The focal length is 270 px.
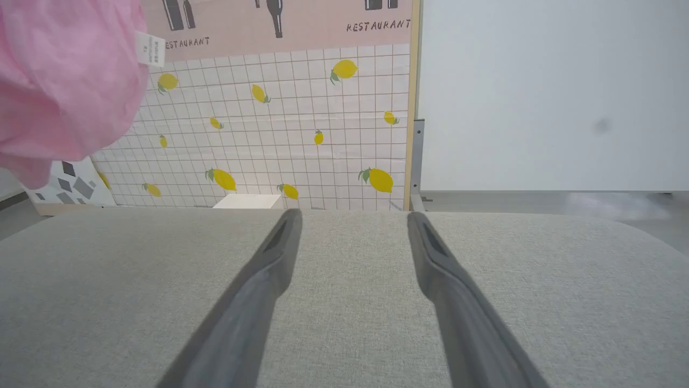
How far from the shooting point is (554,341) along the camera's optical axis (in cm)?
20.5

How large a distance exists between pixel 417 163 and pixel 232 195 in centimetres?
70.8

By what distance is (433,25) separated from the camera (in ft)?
2.690

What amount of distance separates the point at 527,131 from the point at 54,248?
4.058 feet

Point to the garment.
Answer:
(64, 81)

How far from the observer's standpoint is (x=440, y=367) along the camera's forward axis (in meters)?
0.193

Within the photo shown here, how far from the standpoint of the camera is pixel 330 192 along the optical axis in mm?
948

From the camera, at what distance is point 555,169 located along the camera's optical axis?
96.3 centimetres

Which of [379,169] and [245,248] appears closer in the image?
[245,248]

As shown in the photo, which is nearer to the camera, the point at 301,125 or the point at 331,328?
the point at 331,328

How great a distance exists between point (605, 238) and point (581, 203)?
0.893 metres

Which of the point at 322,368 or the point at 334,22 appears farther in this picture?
the point at 334,22

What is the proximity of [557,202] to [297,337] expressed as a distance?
3.860ft

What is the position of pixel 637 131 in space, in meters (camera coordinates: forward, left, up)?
(0.867, -0.997, 0.208)

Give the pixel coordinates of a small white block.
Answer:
(247, 201)

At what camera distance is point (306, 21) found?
0.729 meters

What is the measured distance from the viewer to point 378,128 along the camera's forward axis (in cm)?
82.5

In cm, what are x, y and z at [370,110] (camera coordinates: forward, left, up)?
(80.5, -7.7, 25.0)

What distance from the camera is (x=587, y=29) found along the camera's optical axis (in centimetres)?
77.0
